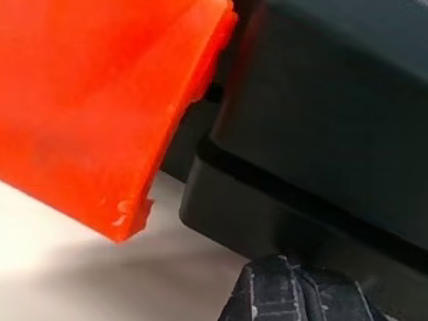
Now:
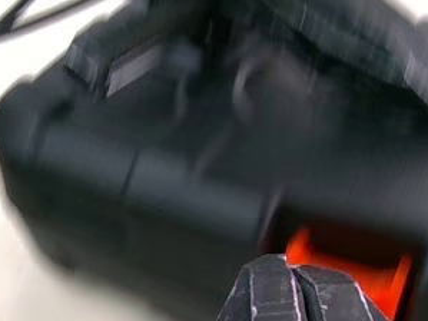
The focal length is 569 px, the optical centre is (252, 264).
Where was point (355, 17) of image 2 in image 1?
out of view
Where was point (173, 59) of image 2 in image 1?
out of view
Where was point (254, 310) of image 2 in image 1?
on the gripper
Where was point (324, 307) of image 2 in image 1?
on the gripper
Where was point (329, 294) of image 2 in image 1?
on the gripper
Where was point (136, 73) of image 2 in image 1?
out of view
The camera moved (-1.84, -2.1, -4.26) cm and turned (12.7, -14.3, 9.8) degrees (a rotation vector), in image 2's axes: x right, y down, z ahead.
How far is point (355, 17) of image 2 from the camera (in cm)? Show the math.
Match in image 1: out of view, so can't triangulate
Depth by eye ~ 14.5 cm
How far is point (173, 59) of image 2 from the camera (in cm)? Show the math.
Match in image 1: out of view, so can't triangulate
Depth by eye ~ 17.7 cm
